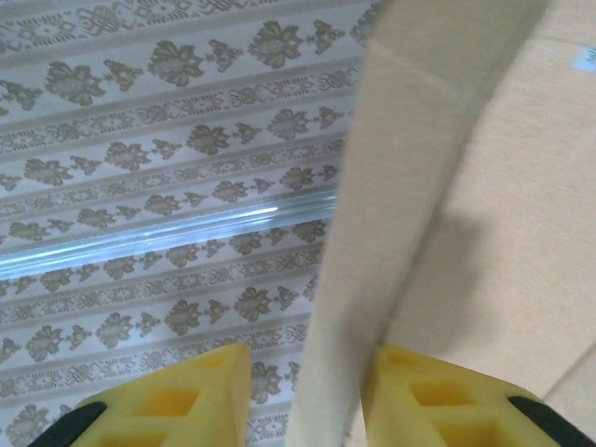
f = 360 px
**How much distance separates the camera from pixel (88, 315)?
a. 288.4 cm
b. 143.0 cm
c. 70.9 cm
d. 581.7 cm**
c

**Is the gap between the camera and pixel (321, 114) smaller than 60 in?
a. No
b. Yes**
b

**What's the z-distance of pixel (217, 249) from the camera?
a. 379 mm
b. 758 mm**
b

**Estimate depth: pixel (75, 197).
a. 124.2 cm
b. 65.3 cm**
b

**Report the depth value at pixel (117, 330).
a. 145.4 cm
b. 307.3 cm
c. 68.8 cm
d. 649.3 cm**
c

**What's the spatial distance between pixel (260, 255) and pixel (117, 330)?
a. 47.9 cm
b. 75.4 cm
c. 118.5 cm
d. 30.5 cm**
d

